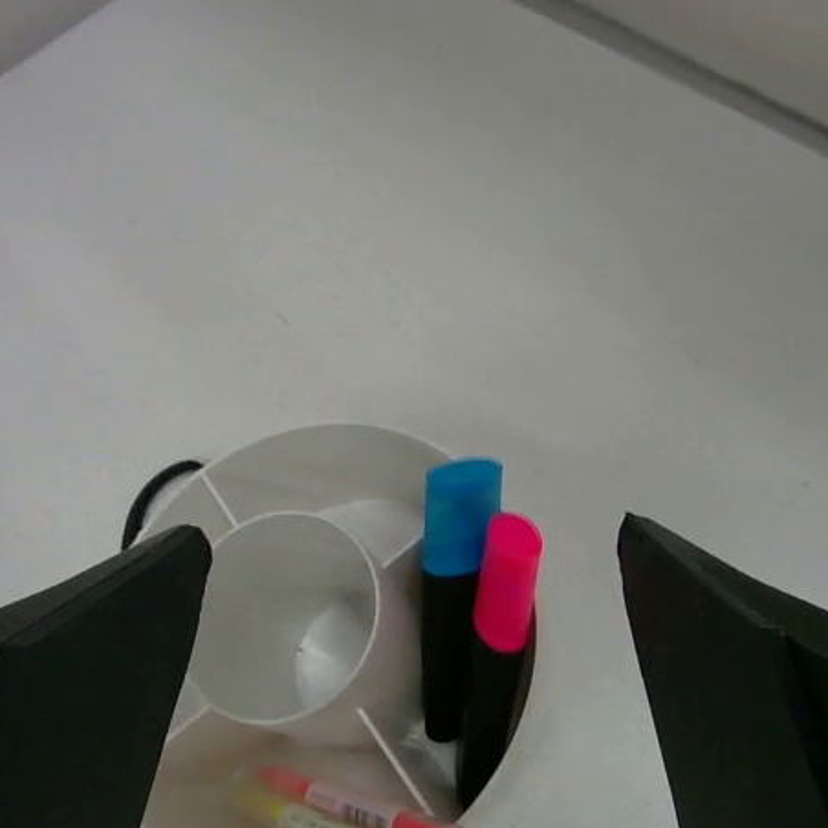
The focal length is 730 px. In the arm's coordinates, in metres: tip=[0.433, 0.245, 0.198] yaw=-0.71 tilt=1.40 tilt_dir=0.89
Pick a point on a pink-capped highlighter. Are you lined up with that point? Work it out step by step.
Pink-capped highlighter: at (504, 605)
Where the gripper would land if lowered straight down: (467, 639)
Error right in the picture ≈ 0.013 m
Error up in the picture ≈ 0.005 m
Picture right, in the arm's axes = (cos(yaw), sin(yaw)) = (cos(-0.71), sin(-0.71)) = (0.758, -0.652)
Picture up, in the arm's axes = (-sin(yaw), cos(yaw)) = (0.652, 0.758)
Move = error right · picture right + error up · picture up = 0.013 · (0.758, -0.652) + 0.005 · (0.652, 0.758) = (0.013, -0.005) m
Goal = tip + move = (0.433, 0.245) + (0.013, -0.005) = (0.446, 0.240) m
Length of the move = √(0.013² + (-0.005)²) = 0.014 m
Lined up (within 0.02 m)? 0.014 < 0.02, so yes
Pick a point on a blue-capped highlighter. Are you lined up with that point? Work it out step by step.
Blue-capped highlighter: at (464, 486)
Where the gripper would land if lowered straight down: (467, 639)
Error right in the picture ≈ 0.004 m
Error up in the picture ≈ 0.040 m
Picture right, in the arm's axes = (cos(yaw), sin(yaw)) = (cos(-0.71), sin(-0.71)) = (0.758, -0.652)
Picture up, in the arm's axes = (-sin(yaw), cos(yaw)) = (0.652, 0.758)
Move = error right · picture right + error up · picture up = 0.004 · (0.758, -0.652) + 0.040 · (0.652, 0.758) = (0.029, 0.028) m
Goal = tip + move = (0.433, 0.245) + (0.029, 0.028) = (0.462, 0.273) m
Length of the move = √(0.029² + 0.028²) = 0.040 m
Lined up (within 0.02 m)? 0.040 ≥ 0.02, so no
